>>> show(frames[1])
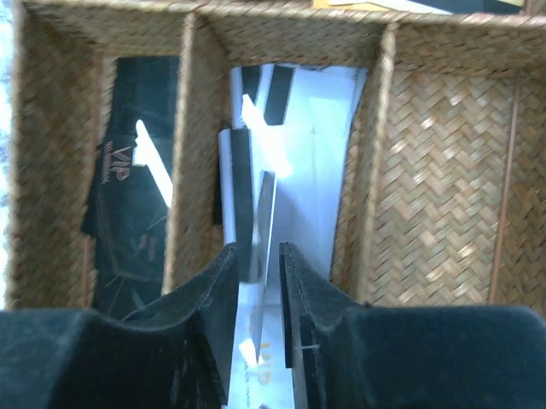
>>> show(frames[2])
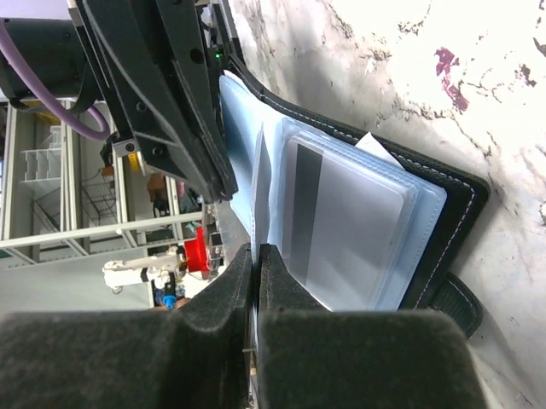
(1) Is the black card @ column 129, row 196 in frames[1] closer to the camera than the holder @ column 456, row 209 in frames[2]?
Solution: no
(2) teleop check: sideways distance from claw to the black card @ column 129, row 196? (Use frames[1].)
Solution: left 8.4cm
